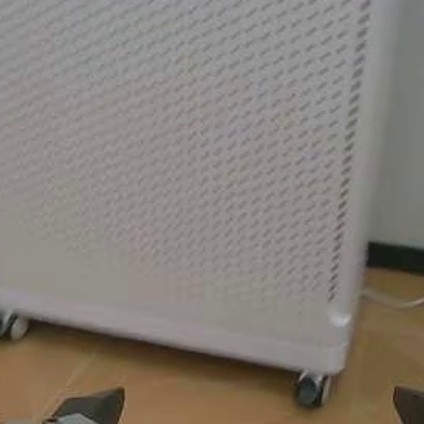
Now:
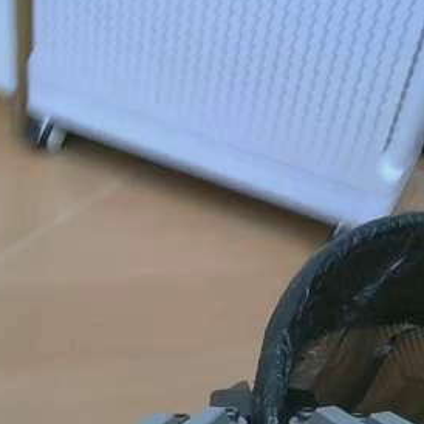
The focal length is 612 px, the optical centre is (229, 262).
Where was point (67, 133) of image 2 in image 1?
[29, 321]
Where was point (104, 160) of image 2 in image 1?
[68, 339]
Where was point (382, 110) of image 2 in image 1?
[315, 267]
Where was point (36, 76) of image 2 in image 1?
out of view
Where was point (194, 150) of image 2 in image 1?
[150, 323]
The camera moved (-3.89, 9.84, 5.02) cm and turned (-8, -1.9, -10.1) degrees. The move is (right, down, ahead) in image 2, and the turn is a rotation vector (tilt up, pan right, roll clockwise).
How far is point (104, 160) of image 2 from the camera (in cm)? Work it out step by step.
Match in image 1: (68, 339)
Lens distortion: small
With the camera's turn undone = (68, 339) rotated by (8, 1.9, 10.1) degrees = (87, 226)
Parallax in y = 226 - 160 = 66 px
Pixels from centre = 226 - 262 = -36 px
Depth = (focal length × move down - pixels from centre × move ahead) / parallax = (612 × 9.84 - (-36) × 5.02) / 66 = (6022.08 - (-180.72)) / 66 = 6202.8 / 66 = 94.0 cm
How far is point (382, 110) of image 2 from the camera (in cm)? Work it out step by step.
Match in image 1: (315, 267)
Lens distortion: small
With the camera's turn undone = (315, 267) rotated by (8, 1.9, 10.1) degrees = (342, 198)
Parallax in y = 198 - 110 = 88 px
Pixels from centre = 198 - 262 = -64 px
Depth = (focal length × move down - pixels from centre × move ahead) / parallax = (612 × 9.84 - (-64) × 5.02) / 88 = (6022.08 - (-321.28)) / 88 = 6343.36 / 88 = 72.1 cm
